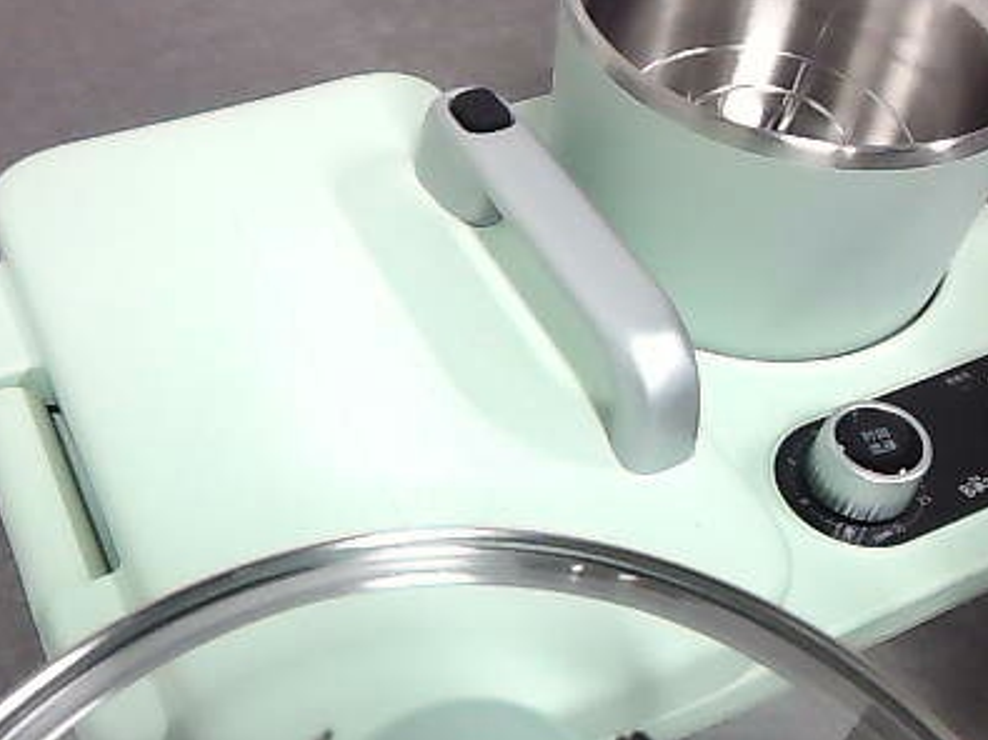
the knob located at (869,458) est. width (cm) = 3.3
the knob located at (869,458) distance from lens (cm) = 34.3
